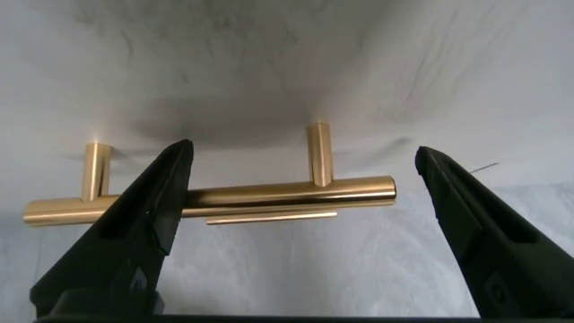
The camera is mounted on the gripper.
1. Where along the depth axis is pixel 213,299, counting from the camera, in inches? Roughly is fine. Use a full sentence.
Relative to the camera, pixel 213,299 sits at a depth of 19 in.
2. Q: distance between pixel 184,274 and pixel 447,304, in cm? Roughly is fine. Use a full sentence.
Measured in 3D, the distance from pixel 184,274 to pixel 447,304 is 43 cm.
